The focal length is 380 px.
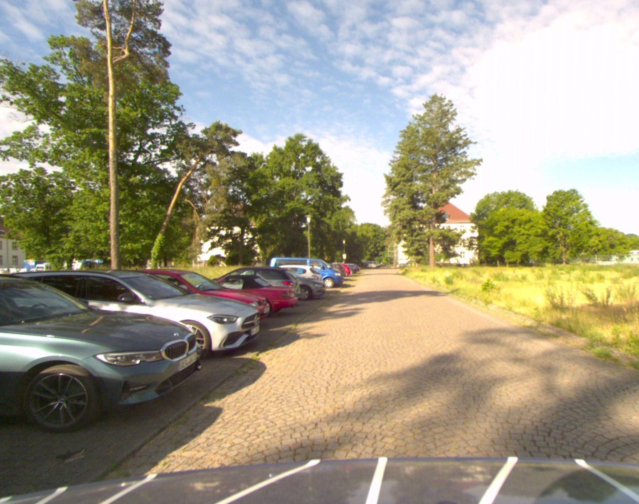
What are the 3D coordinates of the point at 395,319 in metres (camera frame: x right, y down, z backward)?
(2.25, 1.90, -10.61)

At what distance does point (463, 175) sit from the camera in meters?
57.4

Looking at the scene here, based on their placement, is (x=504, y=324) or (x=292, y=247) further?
(x=292, y=247)

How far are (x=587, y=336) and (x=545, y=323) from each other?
178 cm

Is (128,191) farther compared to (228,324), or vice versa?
(128,191)

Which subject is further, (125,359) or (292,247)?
(292,247)

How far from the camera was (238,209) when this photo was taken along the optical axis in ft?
211

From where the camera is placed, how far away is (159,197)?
56205 mm

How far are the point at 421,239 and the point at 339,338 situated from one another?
58478 millimetres

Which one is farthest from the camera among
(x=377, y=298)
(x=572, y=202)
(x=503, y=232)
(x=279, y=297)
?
(x=503, y=232)

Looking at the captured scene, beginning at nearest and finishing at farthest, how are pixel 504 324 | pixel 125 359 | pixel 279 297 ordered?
pixel 125 359 → pixel 504 324 → pixel 279 297

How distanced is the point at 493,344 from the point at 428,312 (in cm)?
463

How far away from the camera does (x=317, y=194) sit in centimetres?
7199

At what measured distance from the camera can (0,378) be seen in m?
3.91

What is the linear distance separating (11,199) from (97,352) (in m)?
81.8

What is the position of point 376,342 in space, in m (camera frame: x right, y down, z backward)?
(1.23, 1.85, -7.66)

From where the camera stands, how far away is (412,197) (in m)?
63.1

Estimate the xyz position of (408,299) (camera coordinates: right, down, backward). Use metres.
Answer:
(3.93, 2.03, -15.86)

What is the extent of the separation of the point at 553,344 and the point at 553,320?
187cm

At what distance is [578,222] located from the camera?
4549 centimetres

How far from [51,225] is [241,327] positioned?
77025 millimetres

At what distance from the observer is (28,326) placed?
222 inches

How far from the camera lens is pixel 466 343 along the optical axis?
721 cm
